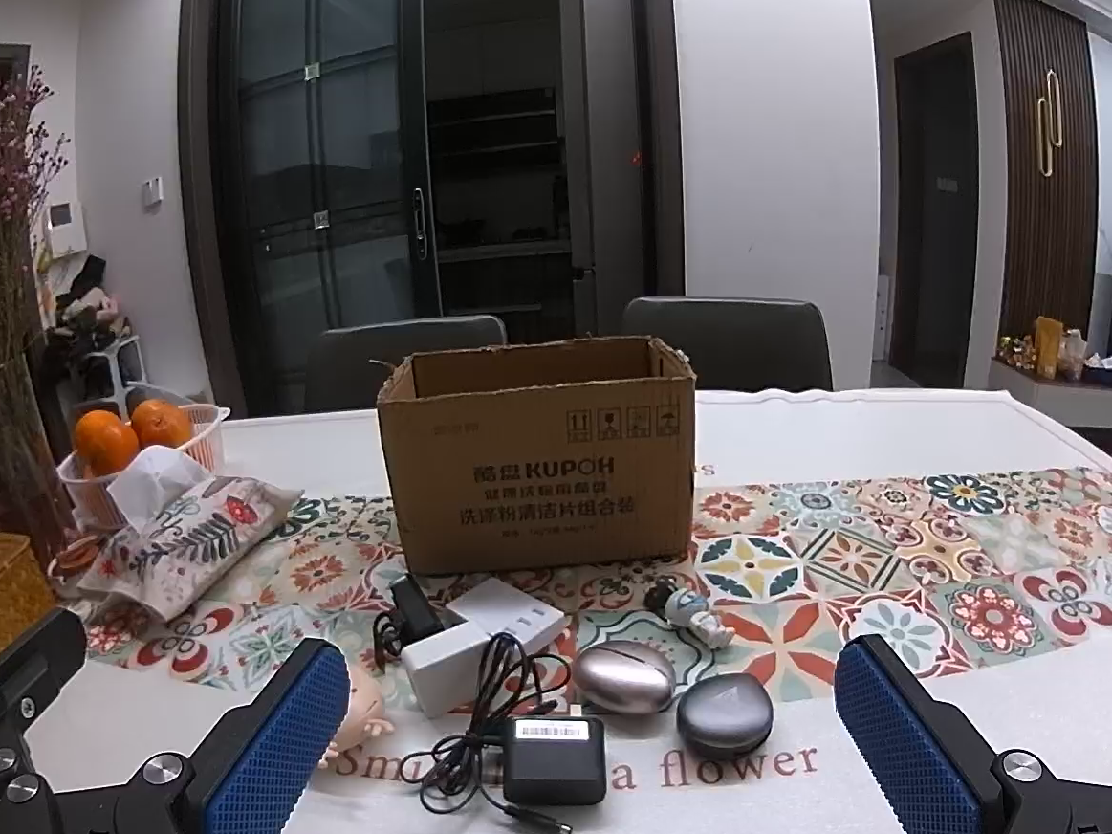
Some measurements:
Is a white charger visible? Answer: Yep
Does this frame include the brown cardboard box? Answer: Yep
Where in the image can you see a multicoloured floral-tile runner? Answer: 916,560
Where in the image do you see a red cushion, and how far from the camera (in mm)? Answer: I can't see the red cushion here.
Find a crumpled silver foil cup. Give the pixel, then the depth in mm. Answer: I can't answer that: there isn't a crumpled silver foil cup in the photo.
